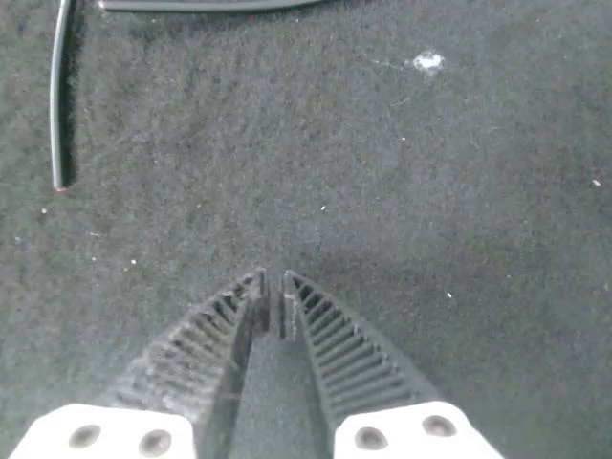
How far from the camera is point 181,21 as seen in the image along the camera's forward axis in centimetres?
13.7

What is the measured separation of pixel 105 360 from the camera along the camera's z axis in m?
0.130

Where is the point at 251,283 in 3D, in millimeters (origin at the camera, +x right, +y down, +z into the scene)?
(-13, 16, 114)

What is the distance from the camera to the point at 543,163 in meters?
0.132

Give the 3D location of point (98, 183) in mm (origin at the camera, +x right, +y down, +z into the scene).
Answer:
(-62, -12, 134)

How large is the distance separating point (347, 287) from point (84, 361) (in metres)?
0.082

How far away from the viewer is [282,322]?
123mm

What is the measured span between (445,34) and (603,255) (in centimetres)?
8.2

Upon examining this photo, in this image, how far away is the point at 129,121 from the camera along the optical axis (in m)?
0.135

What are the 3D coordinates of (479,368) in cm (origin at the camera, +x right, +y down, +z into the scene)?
(5.2, 4.3, 12.8)

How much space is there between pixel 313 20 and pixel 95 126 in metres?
0.075

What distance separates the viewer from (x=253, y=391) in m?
0.127

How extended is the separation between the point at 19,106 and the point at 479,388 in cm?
16.5

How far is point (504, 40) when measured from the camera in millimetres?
136

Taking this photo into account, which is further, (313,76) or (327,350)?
(313,76)

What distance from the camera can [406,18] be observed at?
0.135 meters

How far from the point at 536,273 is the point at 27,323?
15.4 centimetres

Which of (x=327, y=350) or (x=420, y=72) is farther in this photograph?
(x=420, y=72)

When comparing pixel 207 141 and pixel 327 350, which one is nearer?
pixel 327 350

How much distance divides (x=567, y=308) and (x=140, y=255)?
0.128 meters

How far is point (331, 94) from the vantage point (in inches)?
5.29
